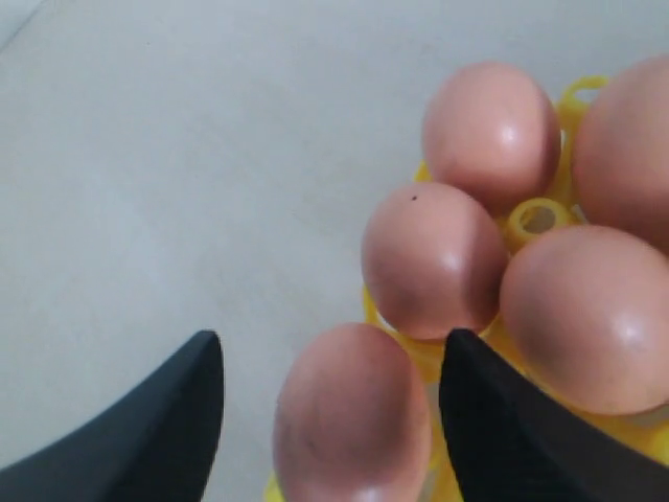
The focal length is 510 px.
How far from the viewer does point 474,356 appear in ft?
0.33

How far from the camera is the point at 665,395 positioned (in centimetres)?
11.3

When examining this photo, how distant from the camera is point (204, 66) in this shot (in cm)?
37.8

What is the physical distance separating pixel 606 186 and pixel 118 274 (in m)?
0.27

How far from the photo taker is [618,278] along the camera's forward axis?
118 millimetres

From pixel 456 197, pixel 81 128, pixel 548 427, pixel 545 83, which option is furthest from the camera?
pixel 81 128

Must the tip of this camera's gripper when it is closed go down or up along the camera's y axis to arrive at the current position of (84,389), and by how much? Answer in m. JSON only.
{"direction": "down", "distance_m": 0.055}

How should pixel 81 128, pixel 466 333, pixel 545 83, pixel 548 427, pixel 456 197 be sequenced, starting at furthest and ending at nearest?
pixel 81 128, pixel 545 83, pixel 456 197, pixel 466 333, pixel 548 427

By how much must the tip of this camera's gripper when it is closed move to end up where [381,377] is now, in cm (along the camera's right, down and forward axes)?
(1.3, 0.5, 1.1)

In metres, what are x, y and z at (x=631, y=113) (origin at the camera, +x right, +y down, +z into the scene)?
(0.080, -0.031, 0.139)

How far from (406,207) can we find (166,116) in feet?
0.90

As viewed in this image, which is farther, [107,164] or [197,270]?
[107,164]

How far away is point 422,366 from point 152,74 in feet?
1.14

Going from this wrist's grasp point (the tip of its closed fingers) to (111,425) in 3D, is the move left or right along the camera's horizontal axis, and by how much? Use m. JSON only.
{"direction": "left", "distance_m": 0.033}

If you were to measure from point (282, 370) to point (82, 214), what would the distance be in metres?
0.21

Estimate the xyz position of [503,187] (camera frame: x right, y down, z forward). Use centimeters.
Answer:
(5.2, -1.3, 15.9)

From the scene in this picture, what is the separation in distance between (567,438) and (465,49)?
232 millimetres

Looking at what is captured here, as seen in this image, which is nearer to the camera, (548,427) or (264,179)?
(548,427)

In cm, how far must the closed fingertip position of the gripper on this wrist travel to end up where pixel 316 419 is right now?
1.7

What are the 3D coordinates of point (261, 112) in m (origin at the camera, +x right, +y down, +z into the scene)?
(-0.045, -0.074, 0.323)

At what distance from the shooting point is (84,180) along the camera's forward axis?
38.2cm

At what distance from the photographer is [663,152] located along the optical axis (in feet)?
0.42

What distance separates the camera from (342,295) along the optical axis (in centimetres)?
23.5

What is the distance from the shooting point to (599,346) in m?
0.11

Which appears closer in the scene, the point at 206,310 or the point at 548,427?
the point at 548,427

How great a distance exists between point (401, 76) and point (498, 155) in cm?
14.1

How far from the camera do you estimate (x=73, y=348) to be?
0.30 m
